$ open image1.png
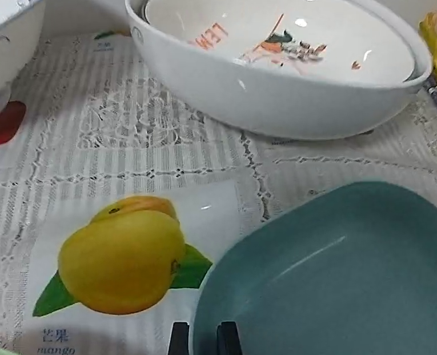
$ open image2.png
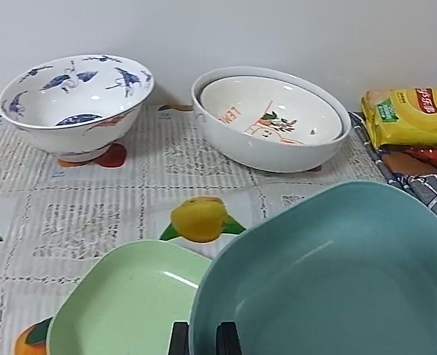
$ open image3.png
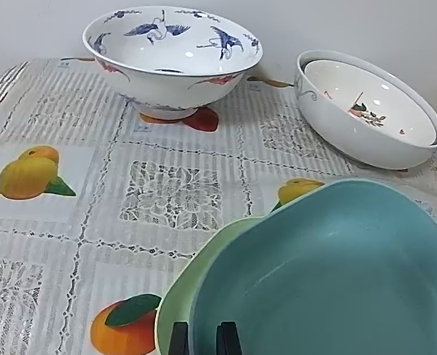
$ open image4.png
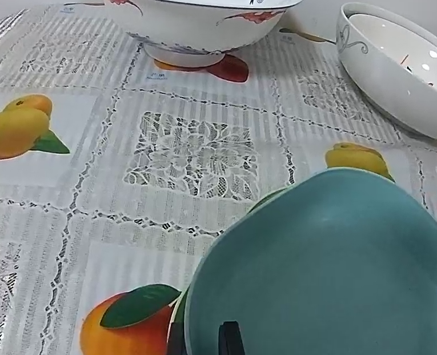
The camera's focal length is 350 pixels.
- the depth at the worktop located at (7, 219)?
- 0.174 meters
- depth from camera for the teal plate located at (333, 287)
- 0.144 meters
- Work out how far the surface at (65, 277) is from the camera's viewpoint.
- 0.160 meters
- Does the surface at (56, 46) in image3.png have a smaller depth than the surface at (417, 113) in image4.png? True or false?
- false
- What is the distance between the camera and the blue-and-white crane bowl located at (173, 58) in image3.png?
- 0.412 meters
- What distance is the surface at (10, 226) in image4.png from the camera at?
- 0.171 meters
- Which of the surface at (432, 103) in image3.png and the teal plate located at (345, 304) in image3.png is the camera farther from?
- the surface at (432, 103) in image3.png
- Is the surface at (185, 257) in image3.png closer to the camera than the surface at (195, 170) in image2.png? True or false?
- true
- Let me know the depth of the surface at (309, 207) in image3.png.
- 0.145 meters
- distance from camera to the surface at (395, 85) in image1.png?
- 0.150 meters
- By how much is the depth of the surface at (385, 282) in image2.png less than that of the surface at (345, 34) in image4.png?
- 0.143 meters
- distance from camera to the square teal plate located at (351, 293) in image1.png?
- 0.139 meters
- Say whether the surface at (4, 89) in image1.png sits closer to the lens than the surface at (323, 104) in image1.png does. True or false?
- false
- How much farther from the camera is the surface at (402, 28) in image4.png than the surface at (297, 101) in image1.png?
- 0.202 meters
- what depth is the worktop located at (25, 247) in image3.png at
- 0.228 meters
